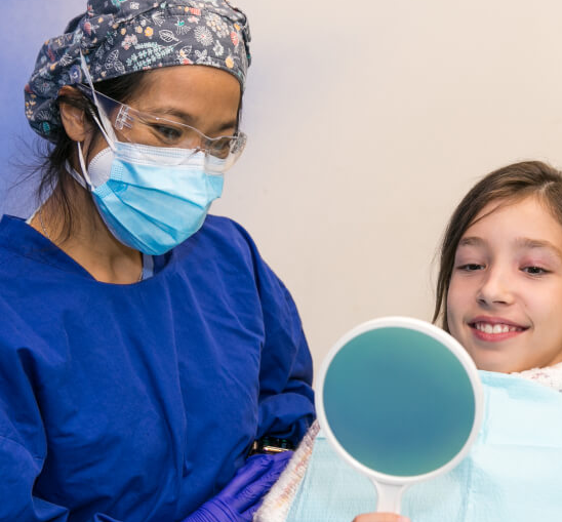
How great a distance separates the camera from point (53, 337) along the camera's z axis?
4.08 ft

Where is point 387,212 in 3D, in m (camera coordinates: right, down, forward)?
(0.21, -0.09, 2.13)

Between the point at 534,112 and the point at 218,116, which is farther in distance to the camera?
the point at 534,112

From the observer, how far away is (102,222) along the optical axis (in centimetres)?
135

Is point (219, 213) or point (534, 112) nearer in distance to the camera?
point (219, 213)

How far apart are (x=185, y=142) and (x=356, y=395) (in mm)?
476

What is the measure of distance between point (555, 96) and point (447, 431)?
59.8 inches

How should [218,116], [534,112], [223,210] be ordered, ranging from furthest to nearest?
[534,112] → [223,210] → [218,116]

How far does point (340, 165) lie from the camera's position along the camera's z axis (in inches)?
80.6

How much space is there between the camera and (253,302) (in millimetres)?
1494

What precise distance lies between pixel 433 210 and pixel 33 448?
1.19m

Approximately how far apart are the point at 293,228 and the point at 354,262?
167mm

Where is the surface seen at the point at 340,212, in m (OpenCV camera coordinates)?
(0.12, -0.09, 2.07)

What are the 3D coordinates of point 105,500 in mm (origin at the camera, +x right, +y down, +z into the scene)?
(-211, 287, 1289)

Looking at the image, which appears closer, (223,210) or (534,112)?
(223,210)

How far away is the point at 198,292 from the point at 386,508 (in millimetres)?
553

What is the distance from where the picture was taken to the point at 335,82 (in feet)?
6.55

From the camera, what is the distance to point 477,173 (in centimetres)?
223

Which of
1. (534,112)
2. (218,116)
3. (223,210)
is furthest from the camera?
(534,112)

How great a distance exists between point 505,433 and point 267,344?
17.2 inches

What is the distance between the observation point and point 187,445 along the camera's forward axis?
1344mm

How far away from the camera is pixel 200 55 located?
1.26 m

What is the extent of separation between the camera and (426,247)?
221 cm
